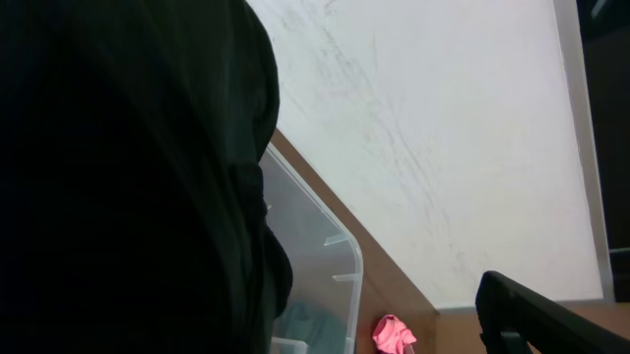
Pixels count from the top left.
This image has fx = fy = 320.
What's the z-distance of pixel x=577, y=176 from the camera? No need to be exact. 45 centimeters
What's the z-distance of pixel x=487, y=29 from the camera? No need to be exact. 33 centimeters
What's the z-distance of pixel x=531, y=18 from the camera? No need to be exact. 31 centimeters
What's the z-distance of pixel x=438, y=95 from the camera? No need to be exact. 39 centimeters
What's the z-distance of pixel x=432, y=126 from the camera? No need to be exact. 43 centimeters
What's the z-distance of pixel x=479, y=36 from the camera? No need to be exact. 34 centimeters
